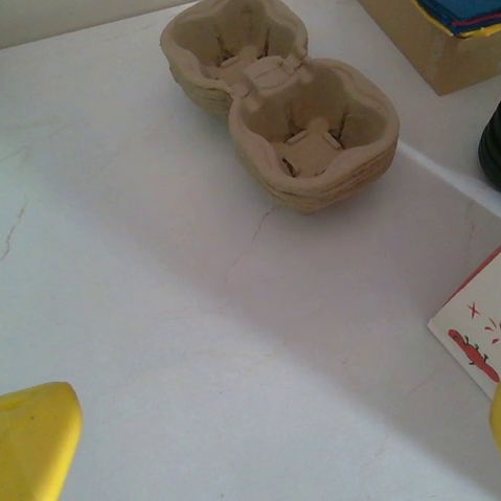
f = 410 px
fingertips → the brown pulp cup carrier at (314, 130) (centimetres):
26.7
